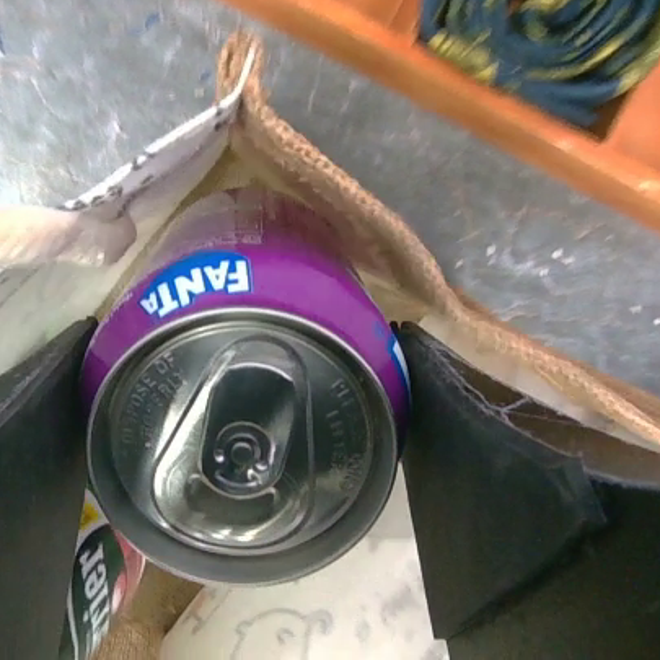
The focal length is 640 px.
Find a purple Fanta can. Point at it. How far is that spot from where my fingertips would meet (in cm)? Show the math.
Where the fingertips would meet: at (246, 343), depth ~ 14.9 cm
Purple Fanta can: at (245, 383), depth ~ 10.7 cm
Forward = object depth - fingertip depth = 10.7 - 14.9 = -4.2 cm
Right of the fingertips ~ 0.0 cm
Down from the fingertips ~ 0.2 cm
Total distance = sqrt(forward**2 + right**2 + down**2) = sqrt((-4.2)**2 + 0.0**2 + 0.2**2) = 4.2 cm
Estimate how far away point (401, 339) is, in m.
0.134
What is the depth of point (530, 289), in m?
0.289
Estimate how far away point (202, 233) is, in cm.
13.7
